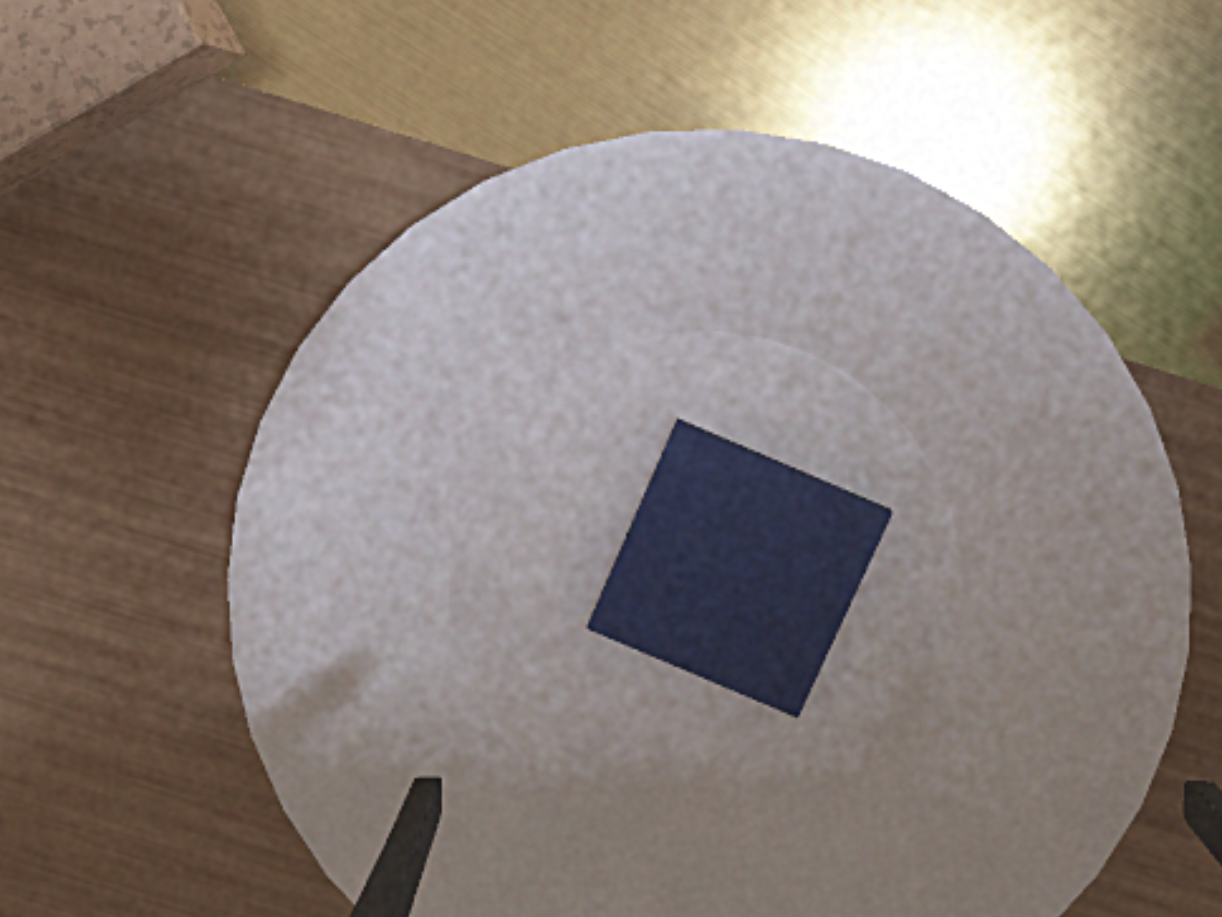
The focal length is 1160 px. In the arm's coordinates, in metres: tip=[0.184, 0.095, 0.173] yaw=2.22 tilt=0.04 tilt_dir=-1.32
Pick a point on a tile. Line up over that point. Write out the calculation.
Tile: pixel (738, 567)
Where the gripper would land: (769, 560)
Gap right in the image ≈ -0.007 m
Gap up in the image ≈ -0.001 m
Image right, in the arm's axes = (cos(yaw), sin(yaw)) = (cos(2.22), sin(2.22)) = (-0.605, 0.797)
Image up, in the arm's axes = (-sin(yaw), cos(yaw)) = (-0.797, -0.605)
Move = gap right × image right + gap up × image up = -0.007 × (-0.605, 0.797) + (-0.001) × (-0.797, -0.605) = (0.005, -0.005) m
Goal = tip + move = (0.184, 0.095) + (0.005, -0.005) = (0.189, 0.090) m
Length of the move = √(0.005² + (-0.005)²) = 0.007 m
Lined up already (within 0.02 m)? 0.007 < 0.02, so yes
